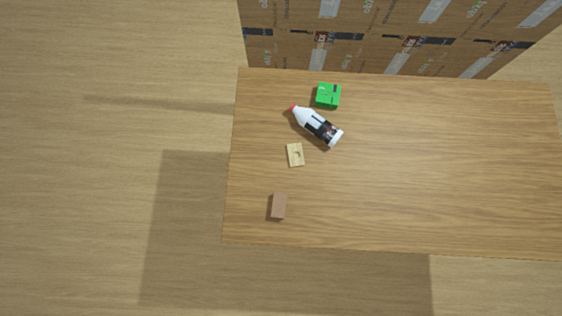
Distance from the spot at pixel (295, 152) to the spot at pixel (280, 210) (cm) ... 20.1 cm
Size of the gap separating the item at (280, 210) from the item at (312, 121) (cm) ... 20.7 cm
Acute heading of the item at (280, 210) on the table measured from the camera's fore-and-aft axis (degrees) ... 5°
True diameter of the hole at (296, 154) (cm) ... 2.5 cm
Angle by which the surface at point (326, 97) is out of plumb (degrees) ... 89°
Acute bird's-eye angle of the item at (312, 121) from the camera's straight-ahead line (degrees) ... 54°
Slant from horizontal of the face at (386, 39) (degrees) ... 90°
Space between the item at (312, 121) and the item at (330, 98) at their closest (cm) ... 3.3 cm
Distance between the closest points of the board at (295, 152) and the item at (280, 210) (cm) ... 9.0 cm
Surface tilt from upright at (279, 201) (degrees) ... 90°
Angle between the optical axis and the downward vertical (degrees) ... 15°
